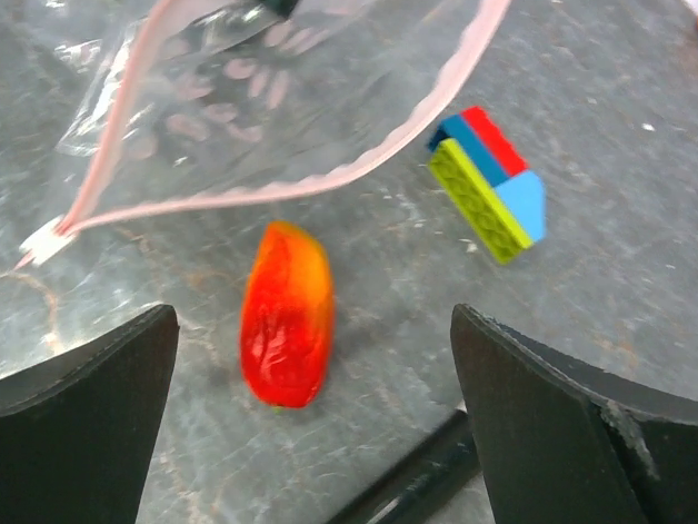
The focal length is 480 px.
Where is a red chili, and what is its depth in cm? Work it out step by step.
Position in the image: (287, 324)
Opposite edges: (275, 405), (300, 229)
Apparent span = sqrt((300 - 275)**2 + (405 - 229)**2) = 178 px
Real span ~ 10.6 cm
Depth = focal length * real span / apparent span = 480 * 10.6 / 178 = 28.6 cm
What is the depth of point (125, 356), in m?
0.107
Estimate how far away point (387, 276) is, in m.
0.335
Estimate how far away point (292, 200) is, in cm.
34.5
